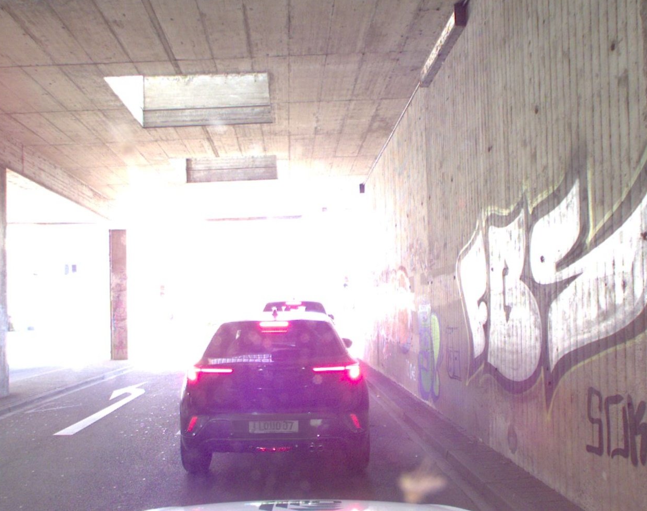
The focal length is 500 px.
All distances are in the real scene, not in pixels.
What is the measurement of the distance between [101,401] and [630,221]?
8009 mm

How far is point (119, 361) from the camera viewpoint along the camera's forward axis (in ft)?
47.1

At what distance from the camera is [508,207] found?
489 centimetres

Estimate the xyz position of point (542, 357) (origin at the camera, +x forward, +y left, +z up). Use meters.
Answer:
(4.15, -1.77, -0.84)

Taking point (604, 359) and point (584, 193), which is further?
point (584, 193)

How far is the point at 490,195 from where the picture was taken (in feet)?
17.4

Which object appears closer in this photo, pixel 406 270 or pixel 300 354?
pixel 300 354

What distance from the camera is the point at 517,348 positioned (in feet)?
15.2

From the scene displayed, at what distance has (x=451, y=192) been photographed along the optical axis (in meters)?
6.53

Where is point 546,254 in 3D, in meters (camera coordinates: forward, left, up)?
(4.17, -1.76, -0.01)

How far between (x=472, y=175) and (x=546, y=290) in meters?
2.06

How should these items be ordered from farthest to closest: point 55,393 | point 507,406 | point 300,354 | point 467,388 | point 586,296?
point 55,393 > point 467,388 > point 507,406 > point 300,354 > point 586,296

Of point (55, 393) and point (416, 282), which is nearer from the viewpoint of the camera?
point (416, 282)

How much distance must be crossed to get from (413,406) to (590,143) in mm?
4753

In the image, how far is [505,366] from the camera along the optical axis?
486 centimetres

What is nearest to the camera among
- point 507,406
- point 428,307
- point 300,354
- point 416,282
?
point 300,354

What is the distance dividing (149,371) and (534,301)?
10850mm

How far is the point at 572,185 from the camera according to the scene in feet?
12.5

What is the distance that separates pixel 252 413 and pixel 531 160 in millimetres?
3195

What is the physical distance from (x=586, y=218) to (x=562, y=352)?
3.30 ft

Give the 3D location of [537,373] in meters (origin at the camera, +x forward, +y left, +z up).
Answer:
(4.23, -1.76, -0.99)

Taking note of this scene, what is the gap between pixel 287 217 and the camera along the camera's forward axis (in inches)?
709

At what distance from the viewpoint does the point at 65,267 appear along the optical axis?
47138 millimetres
